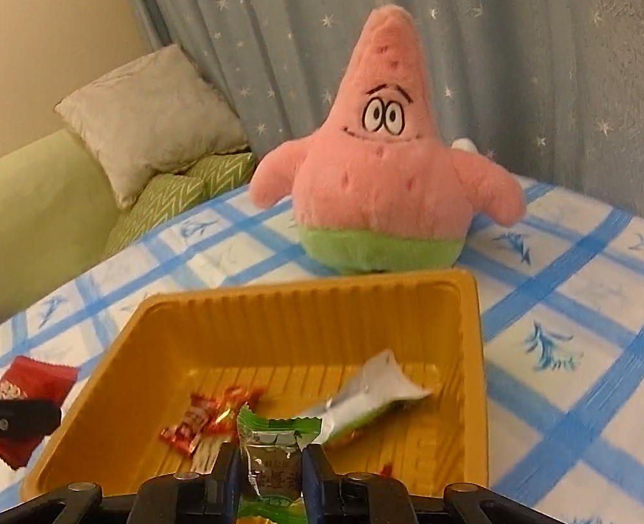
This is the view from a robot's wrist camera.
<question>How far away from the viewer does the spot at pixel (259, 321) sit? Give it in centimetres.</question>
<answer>about 37.0 centimetres</answer>
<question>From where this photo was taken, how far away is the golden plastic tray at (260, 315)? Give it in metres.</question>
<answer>about 0.369 metres</answer>
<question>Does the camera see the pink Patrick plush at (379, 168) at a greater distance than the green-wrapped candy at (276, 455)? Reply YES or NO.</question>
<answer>YES</answer>
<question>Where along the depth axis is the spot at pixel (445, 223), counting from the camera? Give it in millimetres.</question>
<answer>about 395 millimetres</answer>
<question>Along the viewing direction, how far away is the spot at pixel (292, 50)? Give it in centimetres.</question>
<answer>about 95.8 centimetres</answer>
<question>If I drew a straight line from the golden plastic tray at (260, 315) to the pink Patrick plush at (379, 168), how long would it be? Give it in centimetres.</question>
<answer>about 15.1 centimetres</answer>
